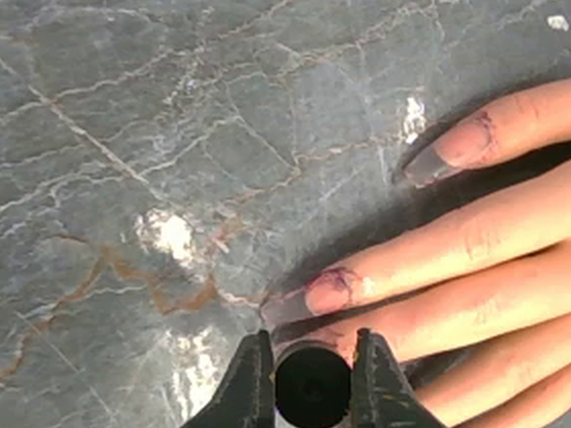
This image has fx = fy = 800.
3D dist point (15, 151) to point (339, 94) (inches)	3.2
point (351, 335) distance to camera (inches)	7.8
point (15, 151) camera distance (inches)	7.0
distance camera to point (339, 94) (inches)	8.3
